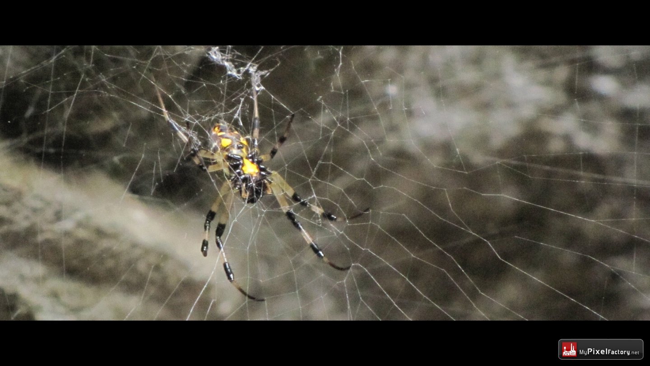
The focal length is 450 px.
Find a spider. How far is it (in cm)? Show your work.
Position in the image: (247, 181)
Edge pixels: (157, 88), (338, 269)
Span in the image = sqrt((338 - 157)^2 + (269 - 88)^2) = 256 px
True span: about 6.8 cm
Distance from the camera = focal length * true span / span in the image = 450 * 6.8 / 256 = 12.0 cm
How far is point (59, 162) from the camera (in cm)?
13.5
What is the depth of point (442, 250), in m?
0.142
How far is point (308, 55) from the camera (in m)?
0.135
